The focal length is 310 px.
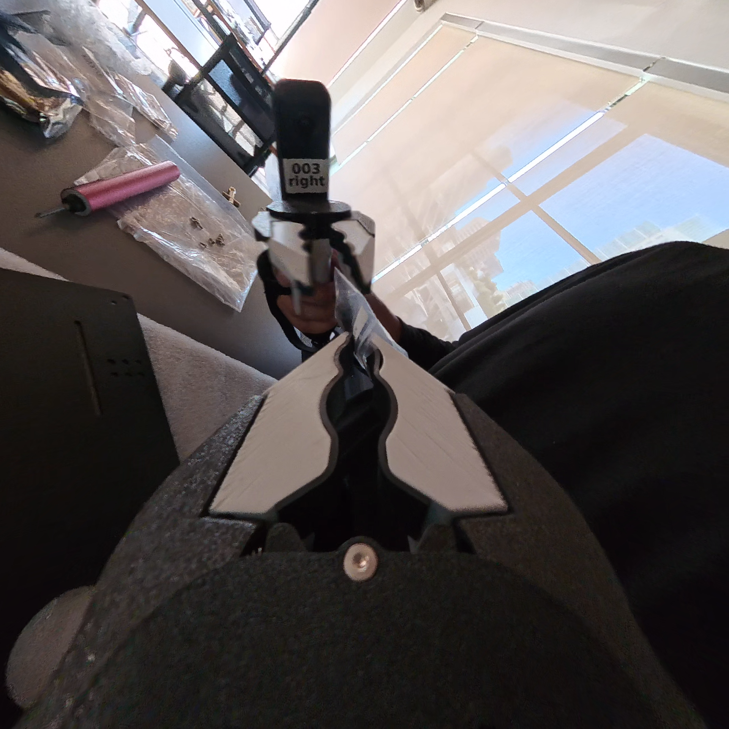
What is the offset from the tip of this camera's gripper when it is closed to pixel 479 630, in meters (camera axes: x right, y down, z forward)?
(0.017, 0.053, -0.109)

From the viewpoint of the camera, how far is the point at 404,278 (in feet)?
8.75

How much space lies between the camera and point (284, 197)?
0.28 metres

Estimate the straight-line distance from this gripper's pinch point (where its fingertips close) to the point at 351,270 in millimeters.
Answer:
57

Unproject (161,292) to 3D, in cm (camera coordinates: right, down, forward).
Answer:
(-18.2, -6.5, 27.5)

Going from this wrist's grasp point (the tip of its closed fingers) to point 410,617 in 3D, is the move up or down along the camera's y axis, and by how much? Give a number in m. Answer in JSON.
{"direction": "down", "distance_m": 0.052}

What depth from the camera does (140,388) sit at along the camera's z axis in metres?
0.21

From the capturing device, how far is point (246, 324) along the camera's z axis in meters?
0.35

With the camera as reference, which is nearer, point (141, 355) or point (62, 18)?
point (141, 355)

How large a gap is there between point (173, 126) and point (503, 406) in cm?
55.8

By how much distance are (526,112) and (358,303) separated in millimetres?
3278

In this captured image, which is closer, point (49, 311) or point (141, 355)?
point (49, 311)

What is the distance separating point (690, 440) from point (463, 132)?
3.51m

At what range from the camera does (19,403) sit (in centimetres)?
15.9

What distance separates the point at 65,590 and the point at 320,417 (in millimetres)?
163

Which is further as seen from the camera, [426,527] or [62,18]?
[62,18]

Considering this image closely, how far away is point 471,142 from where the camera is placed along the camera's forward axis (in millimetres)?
2707

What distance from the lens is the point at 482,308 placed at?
2.15m

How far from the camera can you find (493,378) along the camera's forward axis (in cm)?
26.6

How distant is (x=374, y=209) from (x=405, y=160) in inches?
24.23

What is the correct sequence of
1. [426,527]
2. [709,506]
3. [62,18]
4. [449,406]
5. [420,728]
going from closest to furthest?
[420,728] < [426,527] < [449,406] < [709,506] < [62,18]

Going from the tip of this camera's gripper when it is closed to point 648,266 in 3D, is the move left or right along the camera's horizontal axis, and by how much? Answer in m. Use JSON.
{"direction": "right", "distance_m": 0.240}

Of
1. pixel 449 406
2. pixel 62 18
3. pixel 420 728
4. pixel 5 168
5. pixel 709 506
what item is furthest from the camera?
pixel 62 18

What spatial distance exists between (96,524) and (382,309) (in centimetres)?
30.9

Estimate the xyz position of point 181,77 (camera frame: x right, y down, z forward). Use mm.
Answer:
(-1001, -1570, 1672)

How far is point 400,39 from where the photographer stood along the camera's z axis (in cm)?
433.4

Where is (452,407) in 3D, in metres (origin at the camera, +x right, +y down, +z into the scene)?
(0.026, 0.013, 0.090)
